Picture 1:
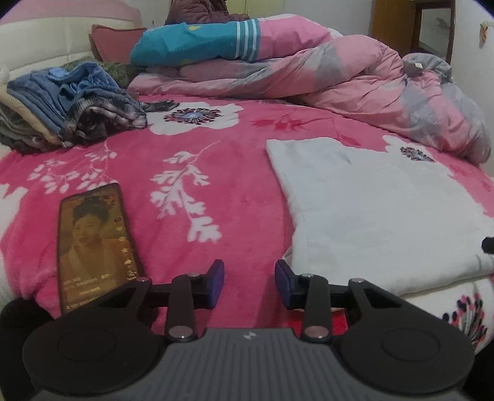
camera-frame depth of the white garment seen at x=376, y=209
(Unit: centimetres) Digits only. 23.2
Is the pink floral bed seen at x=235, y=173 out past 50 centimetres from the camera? no
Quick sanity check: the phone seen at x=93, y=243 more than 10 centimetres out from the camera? yes
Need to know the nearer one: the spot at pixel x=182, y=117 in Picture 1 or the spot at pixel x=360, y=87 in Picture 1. spot at pixel x=182, y=117 in Picture 1
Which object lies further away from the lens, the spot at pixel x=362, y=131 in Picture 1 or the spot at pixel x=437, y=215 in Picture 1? spot at pixel x=362, y=131 in Picture 1
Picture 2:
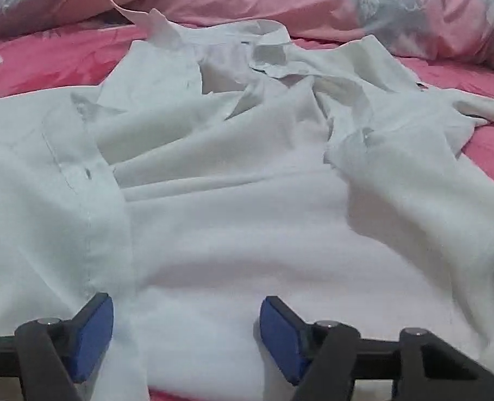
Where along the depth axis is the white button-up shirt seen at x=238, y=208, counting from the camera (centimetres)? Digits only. 19.3
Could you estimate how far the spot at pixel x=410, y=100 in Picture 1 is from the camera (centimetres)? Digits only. 58.3
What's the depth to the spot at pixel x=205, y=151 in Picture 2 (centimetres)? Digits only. 22.0
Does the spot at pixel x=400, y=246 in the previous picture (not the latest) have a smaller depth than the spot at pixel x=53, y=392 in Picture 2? no
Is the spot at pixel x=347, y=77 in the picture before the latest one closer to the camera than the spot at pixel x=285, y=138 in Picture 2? no
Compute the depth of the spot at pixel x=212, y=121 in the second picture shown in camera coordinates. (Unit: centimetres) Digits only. 24.6
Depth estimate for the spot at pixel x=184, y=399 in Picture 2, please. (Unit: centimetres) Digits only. 12.6
